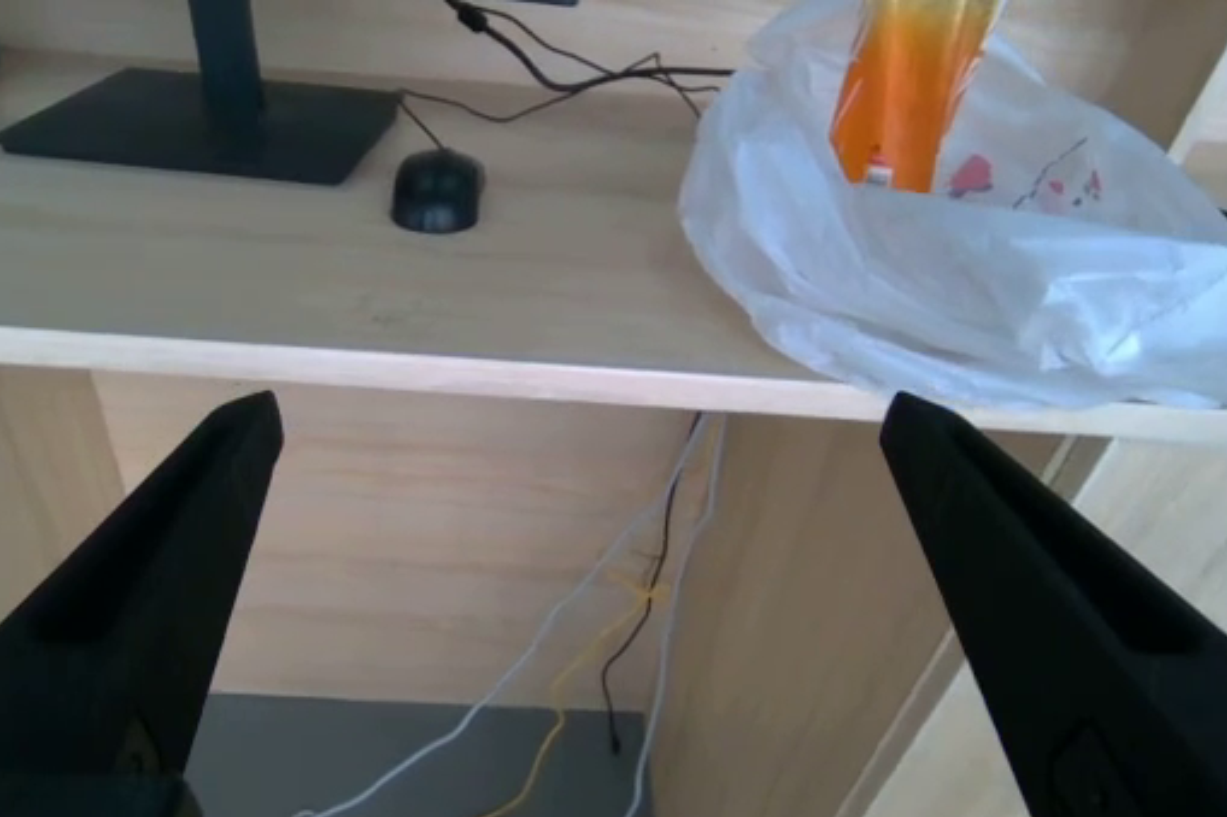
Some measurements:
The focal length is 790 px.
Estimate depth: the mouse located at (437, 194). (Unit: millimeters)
I'd say 446 millimeters.
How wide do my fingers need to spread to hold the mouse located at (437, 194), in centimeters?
5.0 centimeters wide.
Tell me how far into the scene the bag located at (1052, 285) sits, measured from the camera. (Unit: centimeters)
About 24.1 centimeters from the camera.
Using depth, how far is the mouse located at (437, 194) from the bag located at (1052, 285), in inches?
They're about 12.2 inches apart.
